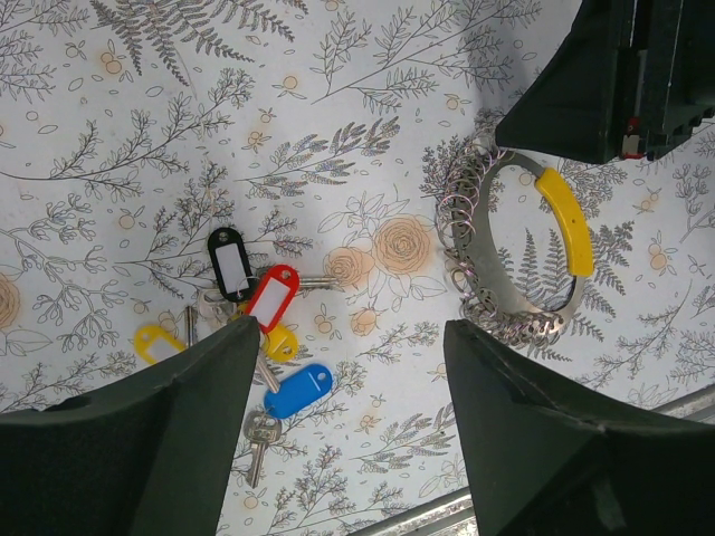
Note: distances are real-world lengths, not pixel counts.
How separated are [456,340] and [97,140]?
0.251 meters

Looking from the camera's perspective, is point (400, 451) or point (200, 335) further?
point (400, 451)

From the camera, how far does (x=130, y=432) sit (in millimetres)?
67

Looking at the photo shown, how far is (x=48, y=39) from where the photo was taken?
25.5 centimetres

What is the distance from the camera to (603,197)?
1.013 feet

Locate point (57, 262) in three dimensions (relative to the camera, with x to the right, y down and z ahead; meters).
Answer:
(-0.187, -0.007, 0.265)

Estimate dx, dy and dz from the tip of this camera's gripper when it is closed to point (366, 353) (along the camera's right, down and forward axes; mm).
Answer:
(8, 35, 146)

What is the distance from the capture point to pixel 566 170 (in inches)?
11.96

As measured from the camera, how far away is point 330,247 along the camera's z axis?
286 millimetres

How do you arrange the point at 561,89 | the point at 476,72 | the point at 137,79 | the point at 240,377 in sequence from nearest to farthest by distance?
the point at 240,377 → the point at 561,89 → the point at 137,79 → the point at 476,72

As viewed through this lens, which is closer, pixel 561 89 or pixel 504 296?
pixel 561 89

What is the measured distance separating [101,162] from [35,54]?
71 millimetres

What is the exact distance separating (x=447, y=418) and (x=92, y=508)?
273 mm

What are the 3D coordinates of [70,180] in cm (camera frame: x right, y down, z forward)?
(-17.7, -5.7, 26.2)

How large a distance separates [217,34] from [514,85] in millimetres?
197

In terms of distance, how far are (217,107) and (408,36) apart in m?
0.132

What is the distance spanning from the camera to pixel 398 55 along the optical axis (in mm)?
282

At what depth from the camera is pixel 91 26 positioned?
257 millimetres

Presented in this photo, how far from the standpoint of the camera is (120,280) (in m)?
0.271

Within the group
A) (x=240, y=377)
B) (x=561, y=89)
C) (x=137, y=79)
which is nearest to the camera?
(x=240, y=377)

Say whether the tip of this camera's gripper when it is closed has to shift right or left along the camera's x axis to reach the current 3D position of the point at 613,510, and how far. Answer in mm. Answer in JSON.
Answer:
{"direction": "right", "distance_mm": 38}

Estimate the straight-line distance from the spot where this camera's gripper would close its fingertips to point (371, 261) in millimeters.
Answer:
144

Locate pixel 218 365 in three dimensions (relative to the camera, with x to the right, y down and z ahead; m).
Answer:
(-0.035, 0.023, 0.108)

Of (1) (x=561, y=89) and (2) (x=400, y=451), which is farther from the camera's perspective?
(2) (x=400, y=451)

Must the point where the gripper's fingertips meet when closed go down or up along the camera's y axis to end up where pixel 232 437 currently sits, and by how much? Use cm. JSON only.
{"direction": "down", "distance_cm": 2.8}

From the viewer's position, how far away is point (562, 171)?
11.95 inches

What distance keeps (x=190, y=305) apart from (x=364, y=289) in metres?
0.113
